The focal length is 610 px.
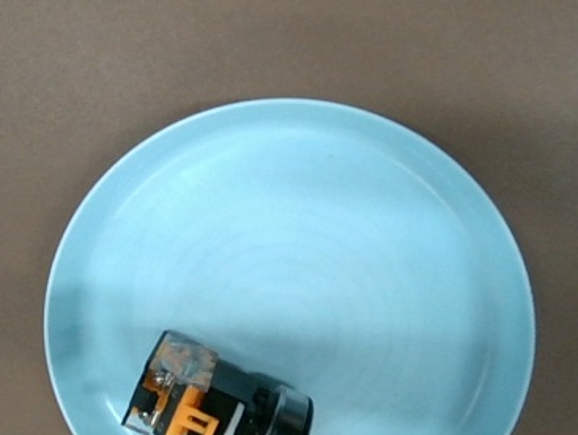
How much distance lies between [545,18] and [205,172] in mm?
135

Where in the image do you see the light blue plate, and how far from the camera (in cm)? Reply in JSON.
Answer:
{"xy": [361, 254], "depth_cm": 23.9}

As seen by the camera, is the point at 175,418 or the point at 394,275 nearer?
the point at 175,418

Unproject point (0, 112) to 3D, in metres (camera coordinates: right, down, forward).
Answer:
(-0.115, -0.042, 0.235)

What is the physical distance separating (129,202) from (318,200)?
2.87 inches

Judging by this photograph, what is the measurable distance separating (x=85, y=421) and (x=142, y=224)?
8.6 cm

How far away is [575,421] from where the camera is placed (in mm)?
257

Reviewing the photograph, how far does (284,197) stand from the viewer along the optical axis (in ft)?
0.772

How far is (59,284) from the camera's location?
233 mm

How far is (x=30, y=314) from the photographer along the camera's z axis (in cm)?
25.1

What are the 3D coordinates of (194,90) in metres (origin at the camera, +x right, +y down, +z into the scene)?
(-0.036, -0.048, 0.234)

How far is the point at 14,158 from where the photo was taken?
238 mm

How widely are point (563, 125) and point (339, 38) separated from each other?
0.292ft

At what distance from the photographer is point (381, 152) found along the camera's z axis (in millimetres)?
227

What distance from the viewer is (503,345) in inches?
9.34

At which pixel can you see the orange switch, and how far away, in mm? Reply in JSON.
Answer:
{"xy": [219, 410], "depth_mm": 219}

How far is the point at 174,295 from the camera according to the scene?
0.245 metres

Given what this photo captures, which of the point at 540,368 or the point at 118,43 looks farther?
the point at 540,368

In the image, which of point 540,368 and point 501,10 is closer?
point 501,10
